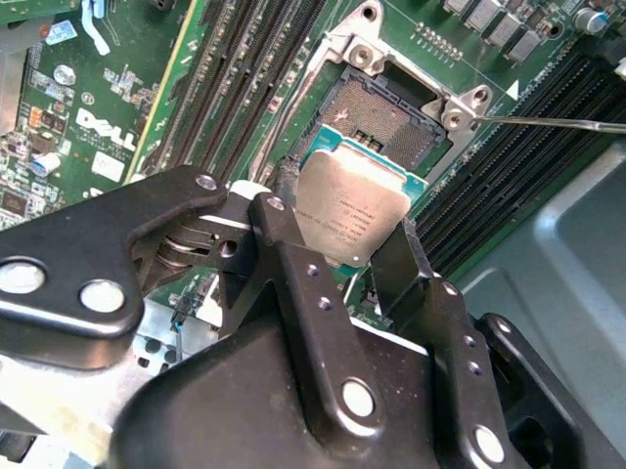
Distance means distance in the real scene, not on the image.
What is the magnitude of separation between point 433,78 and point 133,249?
13.0 cm

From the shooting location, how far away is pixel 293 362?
0.222ft

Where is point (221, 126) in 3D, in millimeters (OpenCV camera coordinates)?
(-38, -45, 164)

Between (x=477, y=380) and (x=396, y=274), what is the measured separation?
57 mm

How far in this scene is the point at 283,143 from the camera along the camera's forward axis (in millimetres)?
169

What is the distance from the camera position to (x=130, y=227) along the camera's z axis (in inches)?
2.97

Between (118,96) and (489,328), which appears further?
(118,96)

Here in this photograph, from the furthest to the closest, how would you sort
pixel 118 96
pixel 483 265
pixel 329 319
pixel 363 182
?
pixel 483 265 > pixel 118 96 > pixel 363 182 > pixel 329 319

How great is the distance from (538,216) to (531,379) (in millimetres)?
114

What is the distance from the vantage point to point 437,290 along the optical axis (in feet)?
0.380

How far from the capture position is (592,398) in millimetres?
131

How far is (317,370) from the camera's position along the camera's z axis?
0.062 m

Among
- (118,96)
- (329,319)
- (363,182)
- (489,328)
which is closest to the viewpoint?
(329,319)

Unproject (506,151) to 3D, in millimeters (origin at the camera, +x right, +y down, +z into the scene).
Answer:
(85, -35, 168)

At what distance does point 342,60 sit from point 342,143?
0.119ft

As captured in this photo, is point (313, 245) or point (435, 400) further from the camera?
point (313, 245)

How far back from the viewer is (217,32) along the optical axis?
142 millimetres

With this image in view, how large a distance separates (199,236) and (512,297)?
0.487 ft

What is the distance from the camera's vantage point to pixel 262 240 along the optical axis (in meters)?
0.096

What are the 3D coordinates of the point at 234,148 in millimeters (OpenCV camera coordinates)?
(-34, -37, 170)

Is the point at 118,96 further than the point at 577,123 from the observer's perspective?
Yes

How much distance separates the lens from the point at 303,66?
0.151 m

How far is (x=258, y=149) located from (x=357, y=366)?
0.125 metres
